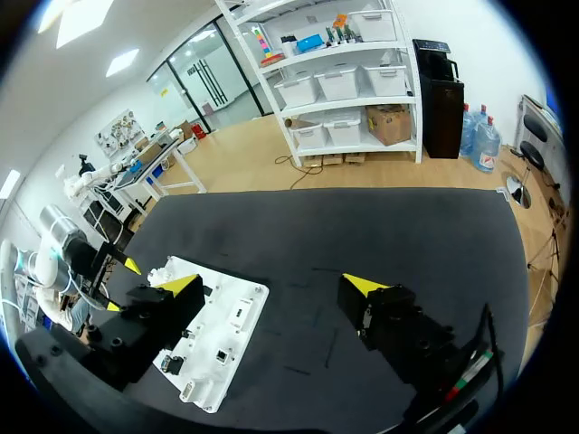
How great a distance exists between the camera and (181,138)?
3.04 metres

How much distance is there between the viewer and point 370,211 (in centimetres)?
31.3

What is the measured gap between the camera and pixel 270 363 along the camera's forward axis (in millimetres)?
204

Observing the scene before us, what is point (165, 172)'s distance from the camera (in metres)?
3.16

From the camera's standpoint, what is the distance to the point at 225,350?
227 mm

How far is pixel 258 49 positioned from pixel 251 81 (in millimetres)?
1734

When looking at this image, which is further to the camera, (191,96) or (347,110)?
(191,96)

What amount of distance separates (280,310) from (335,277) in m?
0.10

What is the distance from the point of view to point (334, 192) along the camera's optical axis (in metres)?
0.38

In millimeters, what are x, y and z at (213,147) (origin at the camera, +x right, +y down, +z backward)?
(-1104, -1082, -2980)

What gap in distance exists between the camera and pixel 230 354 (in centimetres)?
21.5

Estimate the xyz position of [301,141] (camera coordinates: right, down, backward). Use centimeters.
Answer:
(19.0, -60.1, -155.4)

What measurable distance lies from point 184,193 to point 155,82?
2.73m

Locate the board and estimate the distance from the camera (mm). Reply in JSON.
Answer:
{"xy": [217, 335], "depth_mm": 252}

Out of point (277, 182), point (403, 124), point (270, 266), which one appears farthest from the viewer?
point (277, 182)

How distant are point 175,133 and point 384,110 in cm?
338.2

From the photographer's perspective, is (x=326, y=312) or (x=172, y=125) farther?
(x=172, y=125)

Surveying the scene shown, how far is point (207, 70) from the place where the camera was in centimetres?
250.3
